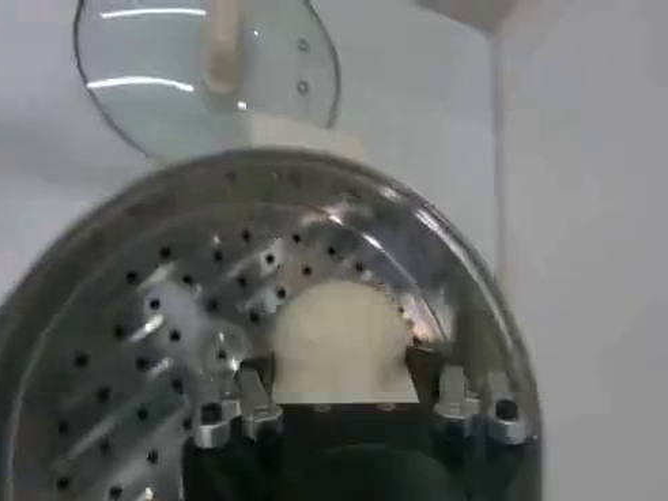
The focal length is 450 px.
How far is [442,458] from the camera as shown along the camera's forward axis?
0.396ft

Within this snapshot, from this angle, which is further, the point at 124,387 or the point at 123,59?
the point at 123,59

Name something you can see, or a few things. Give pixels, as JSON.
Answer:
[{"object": "bun", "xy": [340, 339]}]

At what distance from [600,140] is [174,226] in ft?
1.44

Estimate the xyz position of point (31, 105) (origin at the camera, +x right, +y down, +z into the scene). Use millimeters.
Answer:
(-293, -140, 421)

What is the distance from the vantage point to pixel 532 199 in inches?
21.59

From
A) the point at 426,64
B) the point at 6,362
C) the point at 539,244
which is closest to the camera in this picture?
the point at 6,362

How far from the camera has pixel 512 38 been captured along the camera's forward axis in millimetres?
634

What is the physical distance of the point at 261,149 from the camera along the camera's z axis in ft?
0.78

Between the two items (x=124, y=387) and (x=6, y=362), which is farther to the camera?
(x=124, y=387)

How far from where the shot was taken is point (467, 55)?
640mm

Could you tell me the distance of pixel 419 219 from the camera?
0.888 ft

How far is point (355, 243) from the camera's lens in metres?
0.32

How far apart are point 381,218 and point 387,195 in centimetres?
2.9

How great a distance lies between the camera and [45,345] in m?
0.23

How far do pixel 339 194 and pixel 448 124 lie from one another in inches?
14.55

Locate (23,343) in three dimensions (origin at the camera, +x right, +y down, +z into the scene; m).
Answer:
(-0.153, 0.046, 0.212)

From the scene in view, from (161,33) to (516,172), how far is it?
1.511 ft
